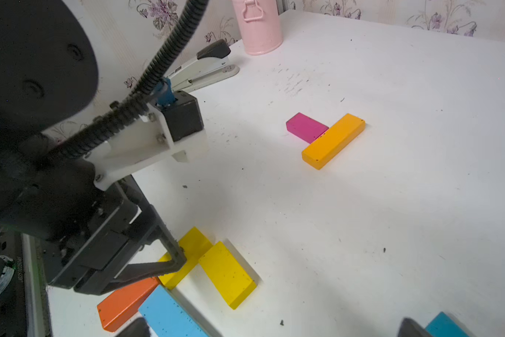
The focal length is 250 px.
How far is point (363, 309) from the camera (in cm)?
21.1
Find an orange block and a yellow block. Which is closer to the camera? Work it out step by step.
Orange block: pixel (122, 303), depth ≈ 24.9 cm
Yellow block: pixel (348, 128), depth ≈ 32.9 cm
Comparison: 24.9 < 32.9
Answer: orange block
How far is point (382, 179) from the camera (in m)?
0.28
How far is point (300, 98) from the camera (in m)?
0.42
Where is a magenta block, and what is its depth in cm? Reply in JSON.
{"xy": [301, 124], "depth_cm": 35.5}
